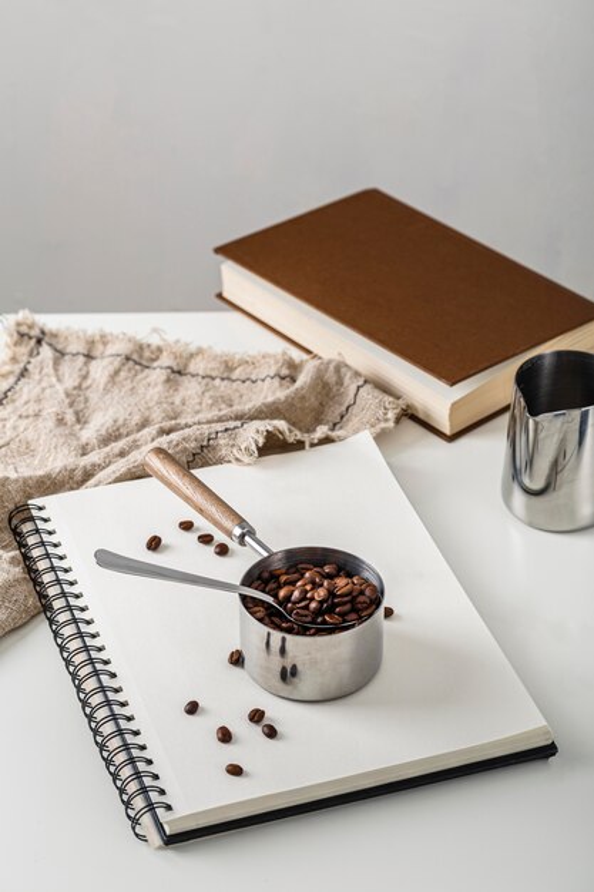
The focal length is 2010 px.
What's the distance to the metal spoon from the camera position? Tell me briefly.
Estimated at 0.941m.

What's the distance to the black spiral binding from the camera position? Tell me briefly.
Estimated at 0.959m.

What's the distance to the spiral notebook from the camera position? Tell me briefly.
Estimated at 0.970m.

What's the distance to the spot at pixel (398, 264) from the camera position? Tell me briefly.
Estimated at 1.251m.

